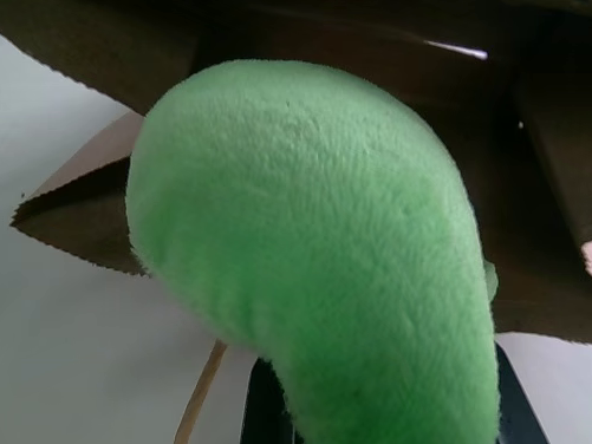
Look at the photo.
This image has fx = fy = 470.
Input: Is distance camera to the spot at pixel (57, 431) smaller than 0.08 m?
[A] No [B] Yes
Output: A
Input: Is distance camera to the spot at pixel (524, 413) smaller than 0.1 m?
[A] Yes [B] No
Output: A
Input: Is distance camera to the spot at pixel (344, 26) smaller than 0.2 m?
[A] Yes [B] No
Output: A
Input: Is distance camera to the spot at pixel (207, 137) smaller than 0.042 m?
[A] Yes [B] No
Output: B
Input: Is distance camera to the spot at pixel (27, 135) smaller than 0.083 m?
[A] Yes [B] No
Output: B
